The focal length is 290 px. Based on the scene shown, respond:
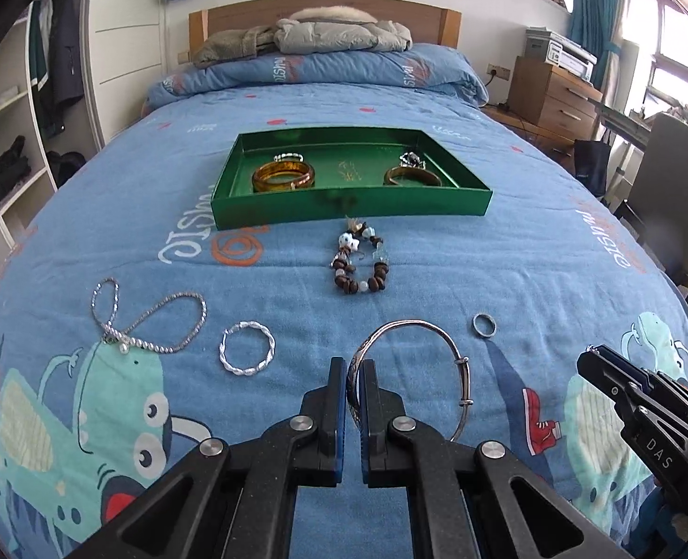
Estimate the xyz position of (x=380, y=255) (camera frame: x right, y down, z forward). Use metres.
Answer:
(0.031, -0.020, 0.244)

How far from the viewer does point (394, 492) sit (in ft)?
0.415

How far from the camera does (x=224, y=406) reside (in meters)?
0.158

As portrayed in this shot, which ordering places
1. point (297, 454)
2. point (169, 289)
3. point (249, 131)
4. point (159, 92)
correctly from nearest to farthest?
point (297, 454), point (169, 289), point (249, 131), point (159, 92)

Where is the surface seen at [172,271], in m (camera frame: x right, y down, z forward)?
(-0.154, -0.009, 0.228)

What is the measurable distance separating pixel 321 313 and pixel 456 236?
162 mm

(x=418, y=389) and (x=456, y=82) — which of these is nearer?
(x=418, y=389)

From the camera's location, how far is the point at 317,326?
0.651 ft

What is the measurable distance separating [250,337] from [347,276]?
0.288ft

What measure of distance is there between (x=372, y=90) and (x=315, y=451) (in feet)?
3.725

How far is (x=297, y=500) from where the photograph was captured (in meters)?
0.124

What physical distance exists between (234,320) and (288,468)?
157 mm

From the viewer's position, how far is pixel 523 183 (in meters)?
0.408

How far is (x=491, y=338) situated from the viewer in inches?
7.55

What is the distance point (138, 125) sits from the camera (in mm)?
708

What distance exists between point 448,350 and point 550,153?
6.086 feet

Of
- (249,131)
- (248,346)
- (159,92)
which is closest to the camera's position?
(248,346)

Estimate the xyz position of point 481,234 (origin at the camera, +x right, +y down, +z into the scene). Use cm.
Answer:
(14.7, -5.0, 28.4)

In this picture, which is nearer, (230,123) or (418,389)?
(418,389)

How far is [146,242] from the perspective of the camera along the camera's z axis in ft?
0.837

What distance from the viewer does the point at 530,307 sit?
0.703 ft

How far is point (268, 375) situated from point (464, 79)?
141.2 centimetres

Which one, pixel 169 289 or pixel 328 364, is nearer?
pixel 328 364
